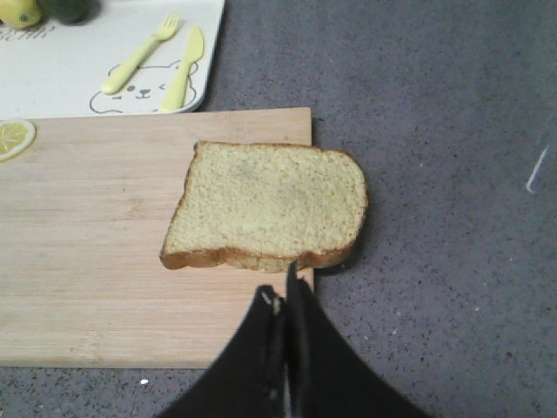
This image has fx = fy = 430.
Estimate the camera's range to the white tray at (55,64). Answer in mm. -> 518 millimeters
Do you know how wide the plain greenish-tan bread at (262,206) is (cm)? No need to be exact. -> 14 centimeters
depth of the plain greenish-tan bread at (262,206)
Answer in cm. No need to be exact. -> 32 centimeters
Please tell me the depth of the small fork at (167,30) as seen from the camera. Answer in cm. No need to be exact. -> 54 centimeters
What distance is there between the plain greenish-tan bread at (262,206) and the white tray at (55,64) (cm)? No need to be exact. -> 36 centimeters
